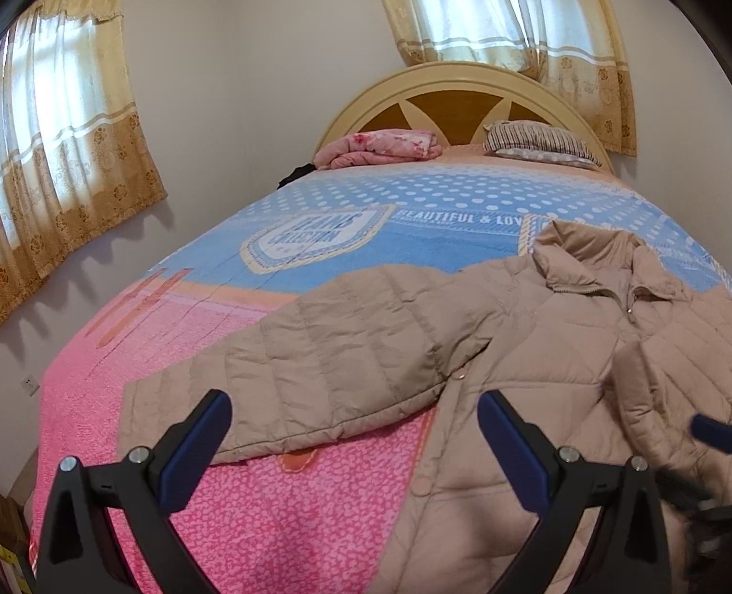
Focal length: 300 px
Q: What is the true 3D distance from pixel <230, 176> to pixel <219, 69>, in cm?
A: 85.1 centimetres.
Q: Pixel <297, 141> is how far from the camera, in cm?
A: 186.4 centimetres.
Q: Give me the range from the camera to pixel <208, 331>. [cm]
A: 37.1 centimetres.
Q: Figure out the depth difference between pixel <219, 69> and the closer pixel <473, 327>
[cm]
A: 116.6 centimetres.
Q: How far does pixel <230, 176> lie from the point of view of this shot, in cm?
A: 177.3 centimetres.
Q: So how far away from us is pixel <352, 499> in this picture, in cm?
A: 17.7 centimetres.
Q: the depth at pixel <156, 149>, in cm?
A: 119.8 centimetres.
